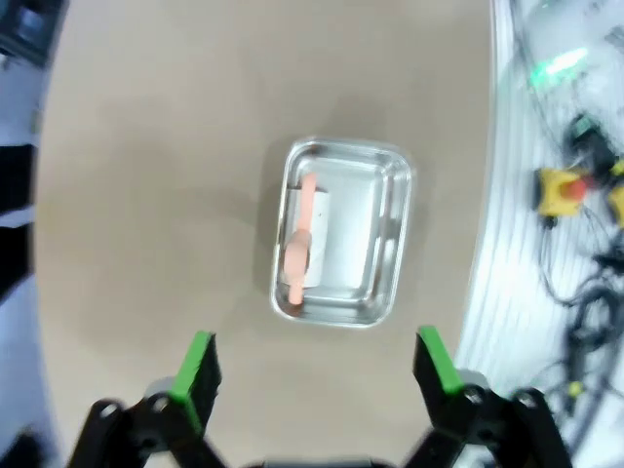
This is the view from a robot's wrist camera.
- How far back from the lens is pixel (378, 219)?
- 15.9 inches
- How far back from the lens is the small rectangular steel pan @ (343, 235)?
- 16.0 inches
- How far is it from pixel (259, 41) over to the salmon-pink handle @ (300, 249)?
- 9.8 inches
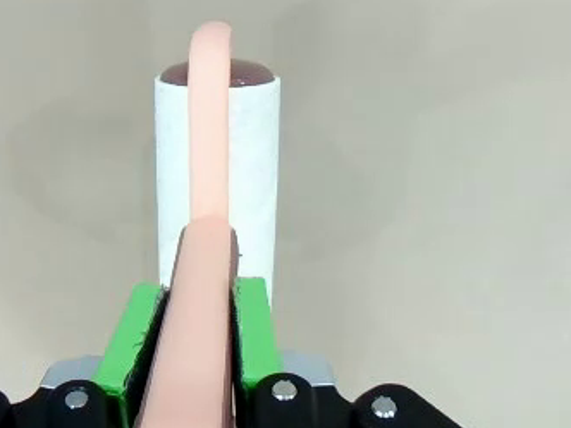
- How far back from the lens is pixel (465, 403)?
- 14.8 inches
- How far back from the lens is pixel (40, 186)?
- 11.1 inches
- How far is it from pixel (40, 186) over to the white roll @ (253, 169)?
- 5.3 inches
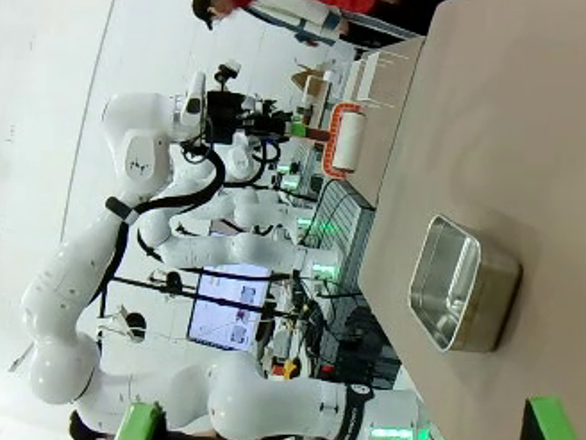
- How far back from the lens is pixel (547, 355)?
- 21.8 inches
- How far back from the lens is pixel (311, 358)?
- 92.8 inches
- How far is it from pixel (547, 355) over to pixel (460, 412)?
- 7.3 inches
